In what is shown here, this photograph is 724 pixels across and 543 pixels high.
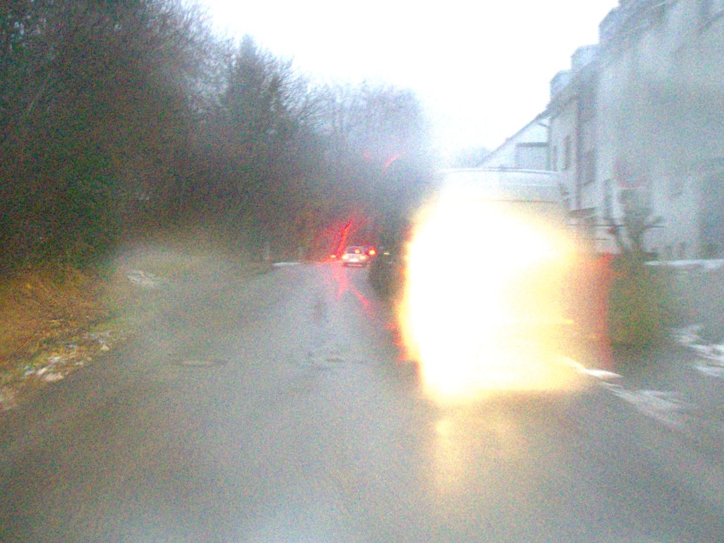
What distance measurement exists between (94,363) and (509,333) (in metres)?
5.40

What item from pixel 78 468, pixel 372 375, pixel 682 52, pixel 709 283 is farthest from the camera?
pixel 682 52

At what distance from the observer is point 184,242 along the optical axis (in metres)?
38.3

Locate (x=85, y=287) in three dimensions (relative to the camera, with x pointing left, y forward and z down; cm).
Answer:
(634, 2202, 36)

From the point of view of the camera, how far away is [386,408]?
9.17m

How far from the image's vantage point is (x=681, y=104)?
29.3 metres

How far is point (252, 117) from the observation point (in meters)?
44.5

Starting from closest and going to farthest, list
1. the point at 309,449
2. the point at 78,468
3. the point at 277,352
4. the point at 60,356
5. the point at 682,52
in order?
1. the point at 78,468
2. the point at 309,449
3. the point at 60,356
4. the point at 277,352
5. the point at 682,52

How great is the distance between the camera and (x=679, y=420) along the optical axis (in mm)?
8915

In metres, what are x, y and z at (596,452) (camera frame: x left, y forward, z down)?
(-1.75, 7.49, 1.29)

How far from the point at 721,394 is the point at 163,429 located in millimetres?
6022

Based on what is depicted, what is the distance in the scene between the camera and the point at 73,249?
20.3m

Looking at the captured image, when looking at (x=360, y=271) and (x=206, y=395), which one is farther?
(x=360, y=271)

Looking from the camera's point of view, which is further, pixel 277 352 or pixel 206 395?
pixel 277 352

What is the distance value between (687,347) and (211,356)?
660cm

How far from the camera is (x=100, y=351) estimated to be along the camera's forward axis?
521 inches

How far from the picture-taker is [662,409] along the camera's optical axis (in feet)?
31.7

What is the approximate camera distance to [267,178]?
151 feet

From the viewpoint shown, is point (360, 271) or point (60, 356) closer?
point (60, 356)

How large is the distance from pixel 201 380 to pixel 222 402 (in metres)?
1.48

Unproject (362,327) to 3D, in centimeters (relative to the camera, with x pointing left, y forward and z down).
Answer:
(0, 1843, 100)

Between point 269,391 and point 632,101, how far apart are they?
27156 millimetres

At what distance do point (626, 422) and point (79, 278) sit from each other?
623 inches
